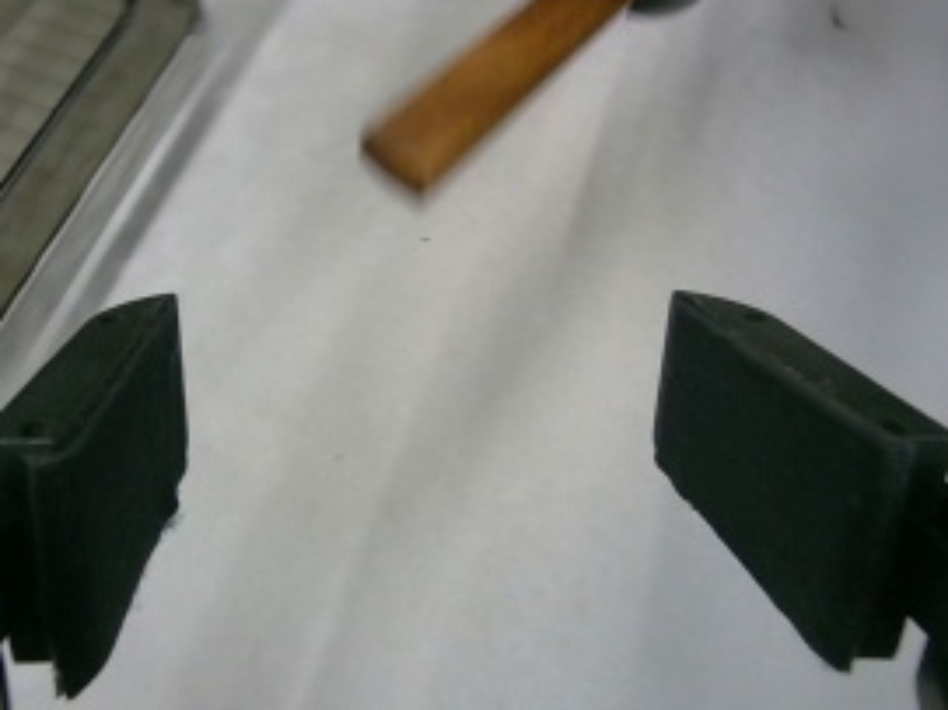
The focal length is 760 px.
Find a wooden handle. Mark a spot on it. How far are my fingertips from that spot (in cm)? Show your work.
Where the fingertips would meet: pixel (428, 341), depth ≈ 11.4 cm
Wooden handle: pixel (421, 138), depth ≈ 13.6 cm
Forward = object depth - fingertip depth = 13.6 - 11.4 = 2.2 cm
Right of the fingertips ≈ 0.1 cm
Down from the fingertips ≈ -3.5 cm
Distance = sqrt(forward^2 + right^2 + down^2) = sqrt(2.2^2 + 0.1^2 + (-3.5)^2) = 4.1 cm
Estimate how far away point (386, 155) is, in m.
0.135
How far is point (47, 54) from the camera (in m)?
0.244
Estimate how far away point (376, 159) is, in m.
0.137
